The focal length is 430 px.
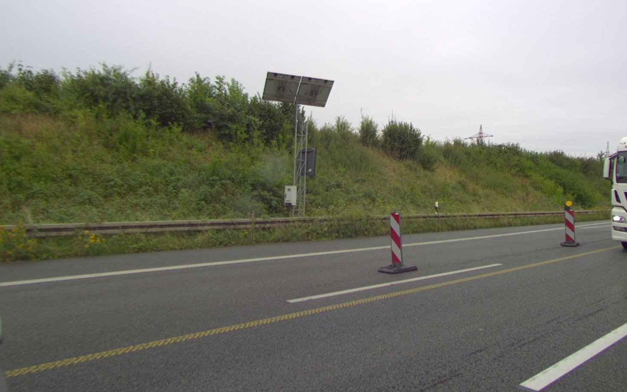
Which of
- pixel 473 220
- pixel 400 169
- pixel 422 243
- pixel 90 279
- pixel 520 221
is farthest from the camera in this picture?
pixel 400 169

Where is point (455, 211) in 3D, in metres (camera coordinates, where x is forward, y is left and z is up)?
(24.66, -8.38, -0.90)

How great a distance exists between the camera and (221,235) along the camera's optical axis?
12927 mm

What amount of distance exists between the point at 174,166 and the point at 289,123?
8.68 metres

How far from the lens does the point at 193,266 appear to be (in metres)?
9.12

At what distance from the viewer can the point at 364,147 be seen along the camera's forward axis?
28175mm

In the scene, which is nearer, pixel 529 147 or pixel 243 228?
pixel 243 228

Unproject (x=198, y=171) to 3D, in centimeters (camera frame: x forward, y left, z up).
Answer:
(1854, 491, 99)

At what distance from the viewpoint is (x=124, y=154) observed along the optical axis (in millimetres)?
18436

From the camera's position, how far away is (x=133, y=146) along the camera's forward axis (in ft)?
62.5

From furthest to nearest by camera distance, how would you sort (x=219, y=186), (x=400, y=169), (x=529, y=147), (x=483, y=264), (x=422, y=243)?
1. (x=529, y=147)
2. (x=400, y=169)
3. (x=219, y=186)
4. (x=422, y=243)
5. (x=483, y=264)

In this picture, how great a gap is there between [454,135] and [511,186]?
8854mm

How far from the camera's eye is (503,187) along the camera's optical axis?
120 ft

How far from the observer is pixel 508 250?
1190 cm

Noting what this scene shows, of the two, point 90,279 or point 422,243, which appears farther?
point 422,243

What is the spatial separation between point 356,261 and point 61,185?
11480 millimetres

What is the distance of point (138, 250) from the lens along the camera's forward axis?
11.4m

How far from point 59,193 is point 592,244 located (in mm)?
17860

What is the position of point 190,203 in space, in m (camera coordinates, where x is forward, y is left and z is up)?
(13.92, 3.93, -0.23)

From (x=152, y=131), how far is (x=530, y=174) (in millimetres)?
38796

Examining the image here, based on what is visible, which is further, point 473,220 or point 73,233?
point 473,220

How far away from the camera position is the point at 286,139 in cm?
2507

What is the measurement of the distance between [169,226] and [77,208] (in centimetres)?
246
